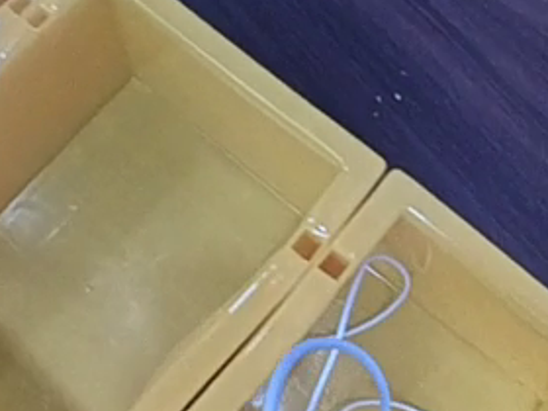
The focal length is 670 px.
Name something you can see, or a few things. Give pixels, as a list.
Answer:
- white cable (323, 345)

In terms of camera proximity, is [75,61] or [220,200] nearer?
[75,61]

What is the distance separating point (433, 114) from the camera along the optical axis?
0.925 feet

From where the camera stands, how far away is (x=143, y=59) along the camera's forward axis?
24.3 centimetres

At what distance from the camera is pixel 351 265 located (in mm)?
184

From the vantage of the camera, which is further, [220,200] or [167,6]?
[220,200]

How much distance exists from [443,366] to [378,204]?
3.84 inches

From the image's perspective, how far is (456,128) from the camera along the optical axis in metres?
0.28

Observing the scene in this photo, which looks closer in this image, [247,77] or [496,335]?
[247,77]

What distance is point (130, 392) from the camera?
0.24 m

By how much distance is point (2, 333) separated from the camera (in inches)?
9.74

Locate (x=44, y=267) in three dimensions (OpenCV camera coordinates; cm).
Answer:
(-9.1, 2.6, 25.5)

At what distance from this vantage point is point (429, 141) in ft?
0.91

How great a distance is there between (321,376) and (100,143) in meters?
0.13

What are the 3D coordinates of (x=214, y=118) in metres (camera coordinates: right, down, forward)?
(-0.022, -0.032, 0.243)

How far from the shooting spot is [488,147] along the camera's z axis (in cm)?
28.0

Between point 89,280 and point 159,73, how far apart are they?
86 millimetres

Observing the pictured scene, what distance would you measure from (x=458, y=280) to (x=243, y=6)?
160 millimetres
